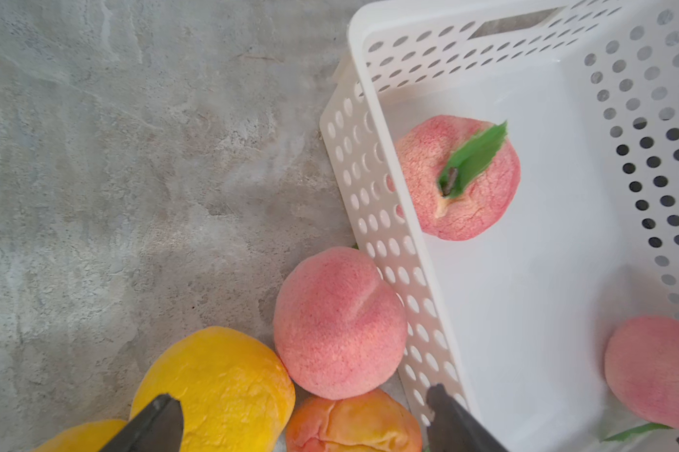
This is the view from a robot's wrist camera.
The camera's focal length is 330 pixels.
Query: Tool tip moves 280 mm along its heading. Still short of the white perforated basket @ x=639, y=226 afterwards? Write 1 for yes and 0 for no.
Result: 0
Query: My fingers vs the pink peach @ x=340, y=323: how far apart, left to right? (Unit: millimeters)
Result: I'd say 14 mm right.
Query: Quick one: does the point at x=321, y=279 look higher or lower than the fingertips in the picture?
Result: The point at x=321, y=279 is higher in the picture.
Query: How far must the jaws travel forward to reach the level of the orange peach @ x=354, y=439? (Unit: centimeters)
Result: Close to 3.2 cm.
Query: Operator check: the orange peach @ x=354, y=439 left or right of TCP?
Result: It's right for the orange peach @ x=354, y=439.
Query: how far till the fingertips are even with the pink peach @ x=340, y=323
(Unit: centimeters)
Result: Close to 4.5 cm.
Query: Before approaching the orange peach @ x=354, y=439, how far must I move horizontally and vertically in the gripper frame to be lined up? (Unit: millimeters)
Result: To line the gripper up with the orange peach @ x=354, y=439 in its own frame, it should move 22 mm right and 71 mm down.
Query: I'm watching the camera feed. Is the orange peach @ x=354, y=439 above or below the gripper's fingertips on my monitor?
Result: In the picture, the orange peach @ x=354, y=439 is below the gripper's fingertips.
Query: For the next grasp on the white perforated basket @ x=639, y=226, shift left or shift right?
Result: I'd say right.
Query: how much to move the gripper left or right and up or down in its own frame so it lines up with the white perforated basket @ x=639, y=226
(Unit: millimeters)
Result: It's 261 mm right and 33 mm down in the gripper's frame.
